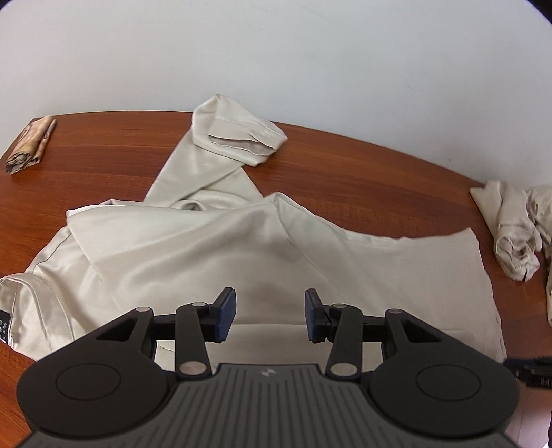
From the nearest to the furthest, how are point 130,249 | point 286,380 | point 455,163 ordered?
1. point 286,380
2. point 130,249
3. point 455,163

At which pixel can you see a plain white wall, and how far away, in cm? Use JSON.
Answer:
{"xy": [276, 51], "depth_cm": 31.3}

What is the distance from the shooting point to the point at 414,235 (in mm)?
332

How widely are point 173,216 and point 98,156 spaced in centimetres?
20.6

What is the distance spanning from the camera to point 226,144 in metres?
0.338

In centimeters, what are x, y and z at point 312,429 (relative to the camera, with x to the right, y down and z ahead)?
(0.8, 3.8, 3.8)

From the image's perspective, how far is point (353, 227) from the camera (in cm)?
32.0

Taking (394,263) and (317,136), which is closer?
(394,263)

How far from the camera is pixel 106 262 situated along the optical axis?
0.226 meters

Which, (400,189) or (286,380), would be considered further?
(400,189)

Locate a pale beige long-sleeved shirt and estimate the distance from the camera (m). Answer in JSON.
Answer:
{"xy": [214, 248], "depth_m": 0.252}

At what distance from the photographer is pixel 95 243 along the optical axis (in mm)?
229

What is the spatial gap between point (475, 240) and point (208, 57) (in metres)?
0.517

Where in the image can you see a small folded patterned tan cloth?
(29,145)

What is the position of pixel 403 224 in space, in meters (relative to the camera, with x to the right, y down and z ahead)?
(0.195, -0.013, 0.339)

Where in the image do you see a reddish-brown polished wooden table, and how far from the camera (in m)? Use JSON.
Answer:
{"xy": [86, 155], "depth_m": 0.321}

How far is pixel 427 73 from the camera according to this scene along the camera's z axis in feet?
0.986

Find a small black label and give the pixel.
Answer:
(4, 328)

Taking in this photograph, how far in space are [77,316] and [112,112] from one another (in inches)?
15.22

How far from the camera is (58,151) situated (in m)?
0.318

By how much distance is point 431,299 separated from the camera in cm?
27.1

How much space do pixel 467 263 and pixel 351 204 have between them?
0.695 ft
